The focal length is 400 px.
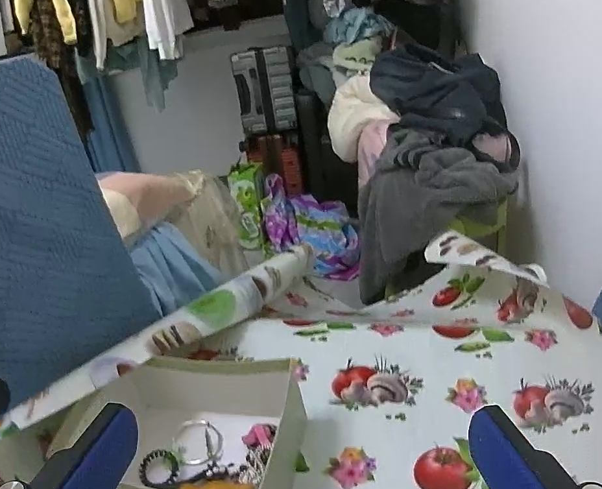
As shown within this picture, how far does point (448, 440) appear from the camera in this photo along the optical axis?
0.399 m

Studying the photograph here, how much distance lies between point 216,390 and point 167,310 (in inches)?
10.49

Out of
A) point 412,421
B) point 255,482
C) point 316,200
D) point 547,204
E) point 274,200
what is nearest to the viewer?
point 255,482

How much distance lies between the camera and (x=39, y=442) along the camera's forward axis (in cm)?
35.4

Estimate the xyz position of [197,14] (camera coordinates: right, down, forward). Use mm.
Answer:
(-542, -1251, 1842)

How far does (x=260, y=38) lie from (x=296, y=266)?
1721 mm

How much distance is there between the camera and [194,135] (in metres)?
2.438

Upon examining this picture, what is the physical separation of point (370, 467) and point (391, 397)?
0.105 m

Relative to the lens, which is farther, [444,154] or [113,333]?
[444,154]

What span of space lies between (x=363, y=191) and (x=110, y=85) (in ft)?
6.628

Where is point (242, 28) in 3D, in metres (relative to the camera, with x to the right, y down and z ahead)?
(-0.320, -1.232, 2.015)

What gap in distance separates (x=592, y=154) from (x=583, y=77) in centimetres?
15.9

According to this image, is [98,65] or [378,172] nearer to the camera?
[378,172]

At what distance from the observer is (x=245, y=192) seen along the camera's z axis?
1.604 m

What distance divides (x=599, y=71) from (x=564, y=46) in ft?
0.533

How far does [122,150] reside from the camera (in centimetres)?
242.6

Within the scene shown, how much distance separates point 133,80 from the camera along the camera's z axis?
2.272 m

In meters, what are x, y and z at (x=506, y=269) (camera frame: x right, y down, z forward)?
(0.322, 0.032, 0.565)

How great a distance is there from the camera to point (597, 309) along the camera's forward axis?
48.2 cm

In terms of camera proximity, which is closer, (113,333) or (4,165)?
(4,165)

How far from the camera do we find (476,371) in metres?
0.482

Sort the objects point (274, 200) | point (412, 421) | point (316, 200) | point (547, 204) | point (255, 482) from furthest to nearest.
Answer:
point (316, 200) → point (274, 200) → point (547, 204) → point (412, 421) → point (255, 482)

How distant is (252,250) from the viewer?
1.674m
